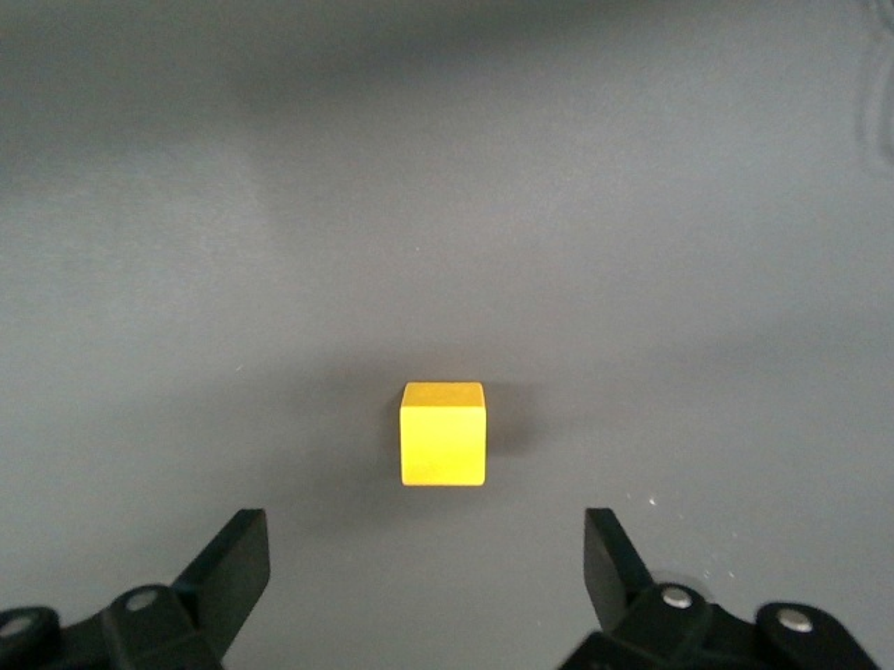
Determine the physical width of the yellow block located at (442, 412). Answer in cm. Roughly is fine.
5

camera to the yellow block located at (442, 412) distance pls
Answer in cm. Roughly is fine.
31

